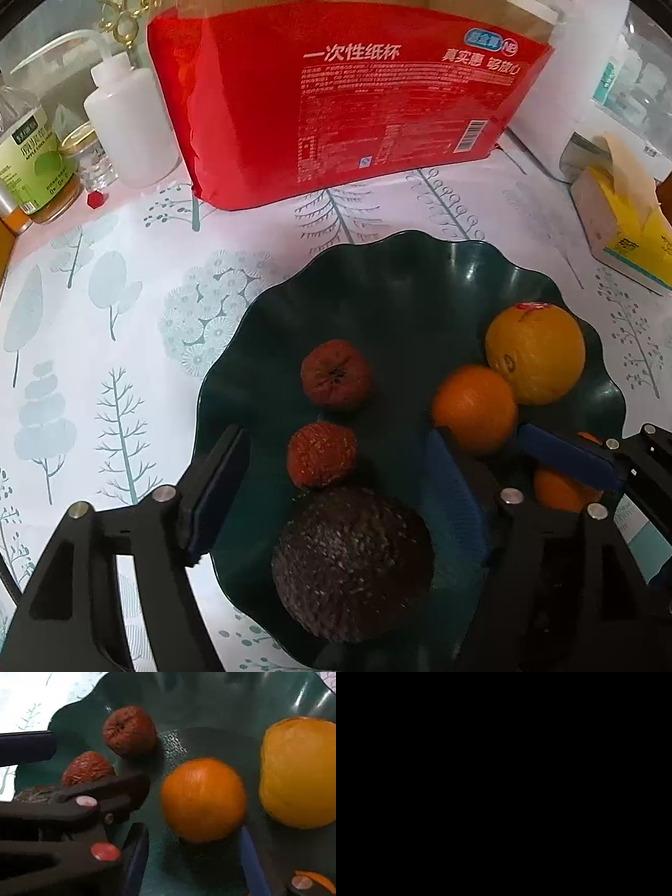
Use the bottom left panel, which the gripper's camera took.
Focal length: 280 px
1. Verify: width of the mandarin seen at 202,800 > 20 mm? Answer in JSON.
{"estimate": true}
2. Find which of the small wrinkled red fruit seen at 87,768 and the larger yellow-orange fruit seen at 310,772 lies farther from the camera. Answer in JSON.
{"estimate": "small wrinkled red fruit"}
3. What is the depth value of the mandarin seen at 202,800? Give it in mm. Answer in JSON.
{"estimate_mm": 111}
